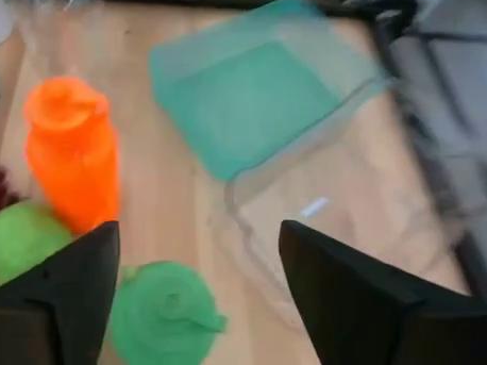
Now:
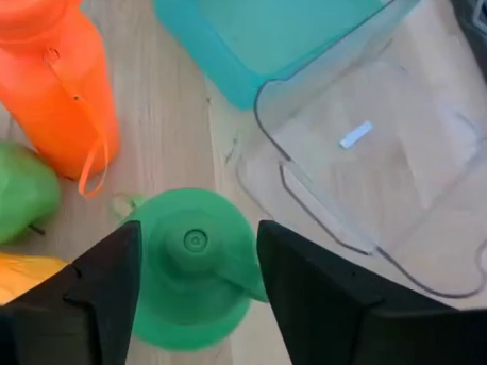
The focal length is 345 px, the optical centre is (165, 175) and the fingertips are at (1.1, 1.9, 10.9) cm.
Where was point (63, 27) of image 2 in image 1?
[91, 135]
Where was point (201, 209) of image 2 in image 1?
[179, 278]
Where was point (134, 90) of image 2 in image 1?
[133, 159]
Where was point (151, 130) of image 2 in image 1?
[147, 192]
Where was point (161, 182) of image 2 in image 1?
[152, 240]
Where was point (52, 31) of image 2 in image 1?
[84, 139]
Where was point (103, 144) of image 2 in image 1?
[109, 210]
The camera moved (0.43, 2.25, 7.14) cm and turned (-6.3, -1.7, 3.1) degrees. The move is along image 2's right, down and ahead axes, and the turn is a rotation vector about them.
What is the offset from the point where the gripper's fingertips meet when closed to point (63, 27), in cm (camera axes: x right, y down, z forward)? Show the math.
Same point in image 1: (91, 135)
Lens distortion: small
With the camera's turn undone = (91, 135) rotated by (6.3, 1.7, -3.1) degrees = (97, 100)
Disparity in y = 100 - 27 = 73 px
Pixels from centre = 100 - 175 = -75 px
Depth = (focal length × move down - pixels from centre × move ahead) / disparity = (345 × 2.25 - (-75) × 7.14) / 73 = (776.25 - (-535.5)) / 73 = 1311.75 / 73 = 18.0 cm
Right of the camera = (x - centre x) × depth / focal length = (63 - 165) × 18.0 / 345 = -5.3 cm
Down from the camera = (y - centre y) × depth / focal length = (27 - 175) × 18.0 / 345 = -7.7 cm
From the fingertips = (right, down, depth) - fingertips = (-5.3, -7.7, 18.0) - (1.1, 1.9, 10.9) = (-6.4, -9.6, 7.1) cm
Would the fingertips close on that exact spot? no
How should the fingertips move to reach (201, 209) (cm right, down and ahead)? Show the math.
Same point in image 1: (179, 278)
Lens distortion: small
With the camera's turn undone = (179, 278) rotated by (6.3, 1.7, -3.1) degrees = (193, 237)
Disparity in y = 237 - 209 = 28 px
Pixels from centre = 237 - 175 = 62 px
Depth = (focal length × move down - pixels from centre × move ahead) / disparity = (345 × 2.25 - 62 × 7.14) / 28 = (776.25 - 442.68) / 28 = 333.57 / 28 = 11.9 cm
Right of the camera = (x - centre x) × depth / focal length = (201 - 165) × 11.9 / 345 = 1.2 cm
Down from the camera = (y - centre y) × depth / focal length = (209 - 175) × 11.9 / 345 = 1.2 cm
From the fingertips = (right, down, depth) - fingertips = (1.2, 1.2, 11.9) - (1.1, 1.9, 10.9) = (0.1, -0.7, 1.0) cm
Would the fingertips close on that exact spot? maybe
